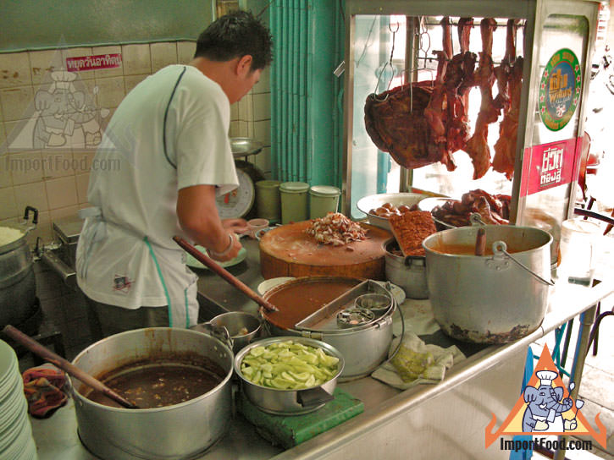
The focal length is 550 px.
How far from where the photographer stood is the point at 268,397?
139cm

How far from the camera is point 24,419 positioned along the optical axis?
3.92ft

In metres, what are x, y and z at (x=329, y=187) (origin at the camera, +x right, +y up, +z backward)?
(0.13, 0.24, -3.15)

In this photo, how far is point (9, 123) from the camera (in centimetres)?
303

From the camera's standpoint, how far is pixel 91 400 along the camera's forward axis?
4.48ft

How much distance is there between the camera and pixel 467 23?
2.39m

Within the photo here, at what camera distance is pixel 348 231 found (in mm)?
2451

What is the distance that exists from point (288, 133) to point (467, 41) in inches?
54.0

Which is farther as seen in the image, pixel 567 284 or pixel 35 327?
pixel 35 327

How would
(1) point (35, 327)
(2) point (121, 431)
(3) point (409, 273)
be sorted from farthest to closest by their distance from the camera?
(1) point (35, 327) → (3) point (409, 273) → (2) point (121, 431)

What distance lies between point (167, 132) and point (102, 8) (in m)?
2.01

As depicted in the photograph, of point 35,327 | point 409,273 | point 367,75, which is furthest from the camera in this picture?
point 367,75

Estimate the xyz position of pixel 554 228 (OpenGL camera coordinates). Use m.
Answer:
(1.07, 0.01, -2.39)

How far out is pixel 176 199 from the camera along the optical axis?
178 centimetres

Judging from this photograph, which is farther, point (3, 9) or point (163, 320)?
point (3, 9)

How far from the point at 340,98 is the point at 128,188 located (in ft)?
6.24

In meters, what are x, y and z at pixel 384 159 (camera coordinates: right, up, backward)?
(0.49, 0.45, -3.49)

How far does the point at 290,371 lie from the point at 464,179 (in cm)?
317

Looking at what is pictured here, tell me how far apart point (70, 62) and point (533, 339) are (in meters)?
2.81

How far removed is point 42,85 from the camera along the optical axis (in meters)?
3.09

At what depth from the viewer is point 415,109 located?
270 cm

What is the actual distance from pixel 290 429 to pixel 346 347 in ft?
1.06

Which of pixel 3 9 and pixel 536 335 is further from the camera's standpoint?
pixel 3 9
